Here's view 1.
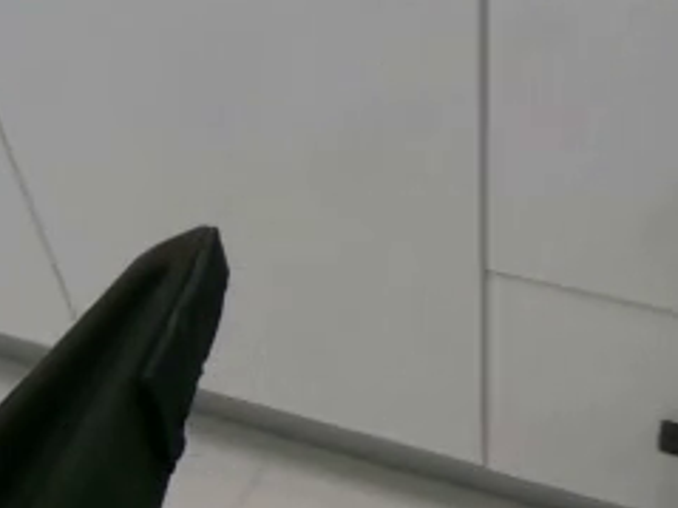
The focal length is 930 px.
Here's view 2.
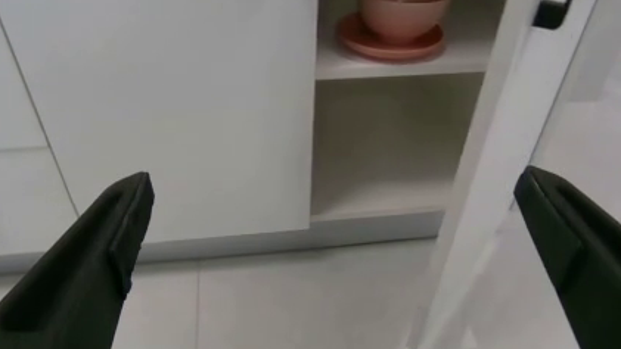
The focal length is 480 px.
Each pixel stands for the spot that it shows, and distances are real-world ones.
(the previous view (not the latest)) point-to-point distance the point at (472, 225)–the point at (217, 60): 0.19 m.
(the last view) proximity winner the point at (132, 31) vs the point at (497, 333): The point at (132, 31).
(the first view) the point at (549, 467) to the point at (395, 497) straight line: 0.19 m.
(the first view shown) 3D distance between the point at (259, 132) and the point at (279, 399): 0.24 m.
